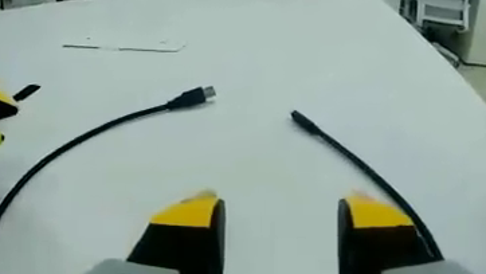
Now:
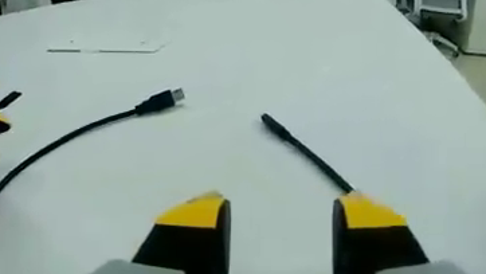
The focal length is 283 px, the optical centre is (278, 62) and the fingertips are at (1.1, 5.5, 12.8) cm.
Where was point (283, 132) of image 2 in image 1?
[313, 128]
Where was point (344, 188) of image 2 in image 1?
[372, 181]
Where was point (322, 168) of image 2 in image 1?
[357, 164]
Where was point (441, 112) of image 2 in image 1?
[449, 114]
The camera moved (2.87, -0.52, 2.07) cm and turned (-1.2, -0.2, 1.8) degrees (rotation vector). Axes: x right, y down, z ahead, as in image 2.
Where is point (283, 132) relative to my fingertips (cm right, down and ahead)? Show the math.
Match in image 1: (313, 128)
Lens distortion: small
With the camera's turn undone = (313, 128) rotated by (1.2, 0.2, -1.8) degrees = (316, 121)
Parallax in x = 316 - 283 = 33 px
Pixels from centre = 316 - 278 = 38 px
Depth = (focal length * move right - pixels from centre * move ahead) / parallax = (283 * 2.87 - 38 * 2.07) / 33 = (812.21 - 78.66) / 33 = 733.55 / 33 = 22.2 cm
Right of the camera ≈ 0.5 cm
Down from the camera ≈ 5.6 cm
Offset = (right, down, depth) - fingertips = (0.5, 5.6, 22.2) - (1.1, 5.5, 12.8) = (-0.6, 0.1, 9.4) cm
Is that point where the fingertips would close? no
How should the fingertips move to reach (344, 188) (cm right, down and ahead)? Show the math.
Match in image 1: (372, 181)
Lens distortion: too large to triangulate
Estimated depth ≈ 17.2 cm
Right of the camera ≈ 4.4 cm
Down from the camera ≈ 8.5 cm
Offset = (right, down, depth) - fingertips = (4.4, 8.5, 17.2) - (1.1, 5.5, 12.8) = (3.3, 3.0, 4.4) cm
Is that point where the fingertips would close? no
